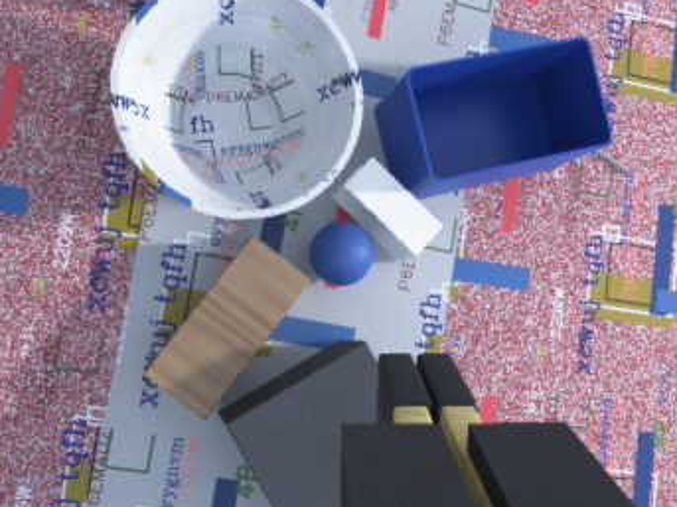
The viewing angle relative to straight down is 14 deg.
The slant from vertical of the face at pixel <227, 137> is 90 deg.
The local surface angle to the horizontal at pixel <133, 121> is 60 deg.
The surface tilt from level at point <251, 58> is 59 deg.
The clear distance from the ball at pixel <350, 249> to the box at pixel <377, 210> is 0.8 centimeters.
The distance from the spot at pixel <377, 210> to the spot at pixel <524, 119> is 14.0 centimeters.
